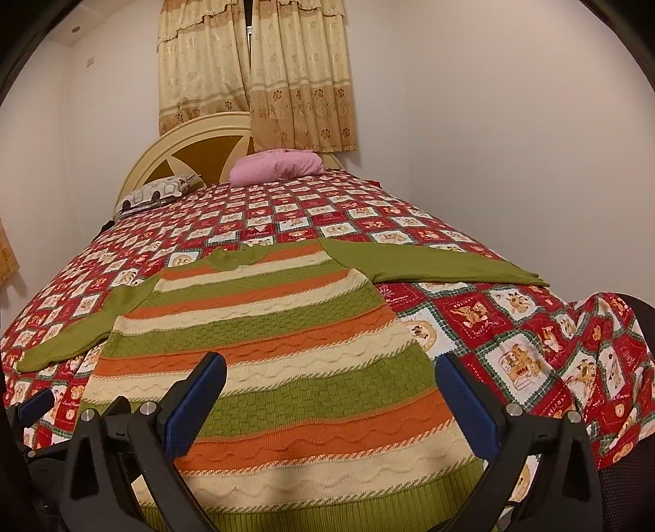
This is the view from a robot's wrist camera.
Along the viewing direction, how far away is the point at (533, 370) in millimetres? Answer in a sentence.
The camera sees the point at (533, 370) at a depth of 206 millimetres.
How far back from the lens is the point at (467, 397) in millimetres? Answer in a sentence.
The range from the camera to the point at (467, 397) is 77 millimetres.
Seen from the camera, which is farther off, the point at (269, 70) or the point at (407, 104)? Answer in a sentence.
Checking the point at (269, 70) against the point at (407, 104), the farther from the camera turns out to be the point at (407, 104).
